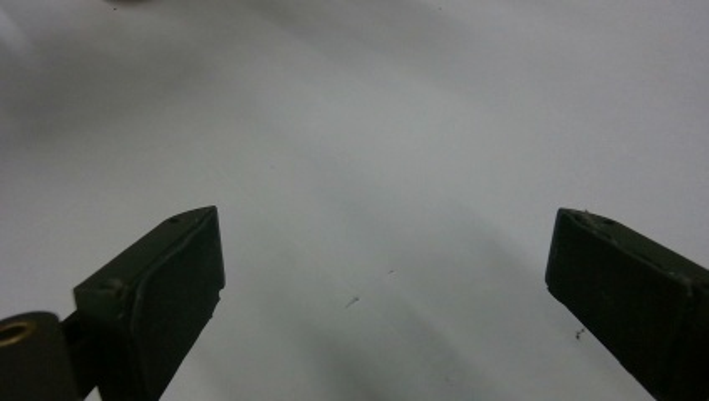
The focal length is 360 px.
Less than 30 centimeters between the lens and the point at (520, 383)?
Yep.

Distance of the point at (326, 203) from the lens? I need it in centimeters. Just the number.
16.0

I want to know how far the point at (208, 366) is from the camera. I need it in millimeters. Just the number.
125

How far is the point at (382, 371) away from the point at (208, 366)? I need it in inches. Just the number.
2.4

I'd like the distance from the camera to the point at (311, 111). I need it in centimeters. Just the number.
18.8

